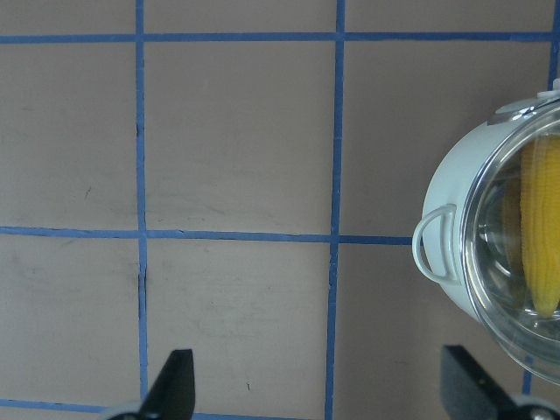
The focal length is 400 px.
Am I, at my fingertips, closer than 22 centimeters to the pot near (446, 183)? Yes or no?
no
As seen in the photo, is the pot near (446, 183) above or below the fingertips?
above
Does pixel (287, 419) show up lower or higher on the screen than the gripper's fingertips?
lower
